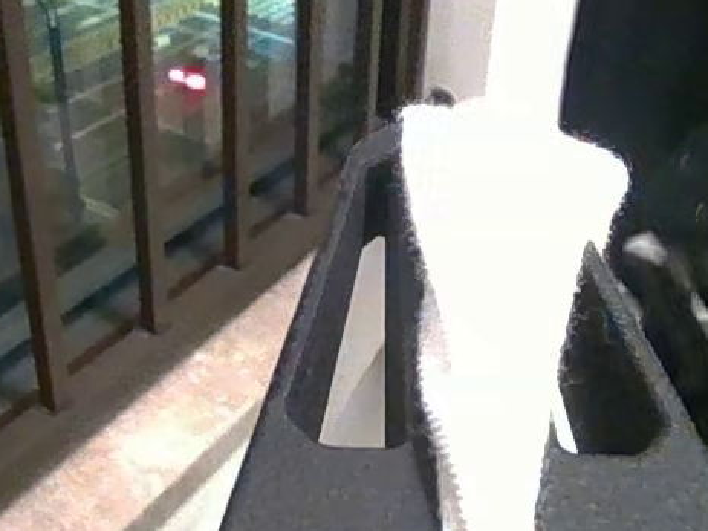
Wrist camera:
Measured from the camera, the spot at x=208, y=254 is 102.5 centimeters away.
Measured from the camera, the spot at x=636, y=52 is 78.8 centimeters away.
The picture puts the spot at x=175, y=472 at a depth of 87.8 centimeters.
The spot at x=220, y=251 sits 102.7 centimeters from the camera.
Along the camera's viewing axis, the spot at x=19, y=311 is 85.4 centimeters out.
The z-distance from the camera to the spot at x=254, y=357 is 99.3 centimeters.
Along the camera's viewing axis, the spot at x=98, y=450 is 88.3 centimeters out.
